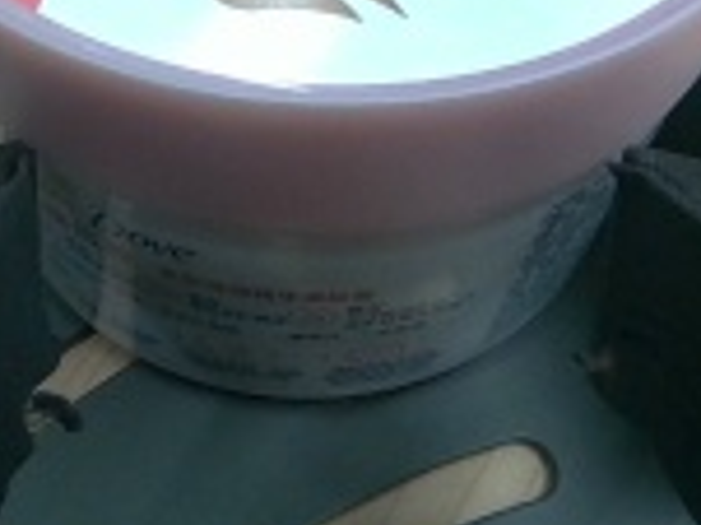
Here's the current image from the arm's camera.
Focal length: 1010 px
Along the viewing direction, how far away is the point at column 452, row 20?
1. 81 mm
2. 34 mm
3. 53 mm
1. 81 mm

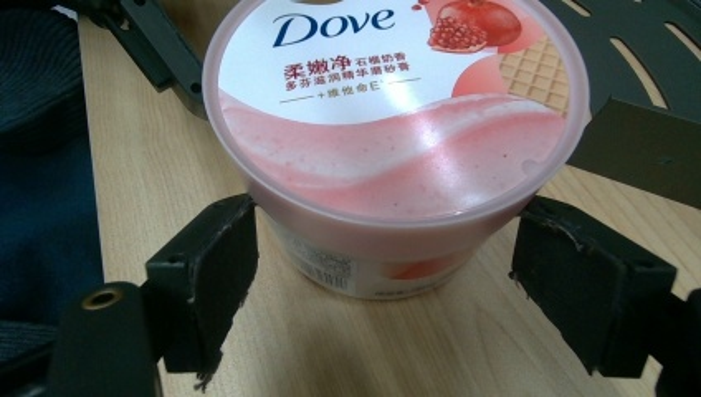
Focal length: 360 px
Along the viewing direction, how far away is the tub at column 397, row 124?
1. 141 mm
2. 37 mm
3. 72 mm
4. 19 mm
3. 72 mm

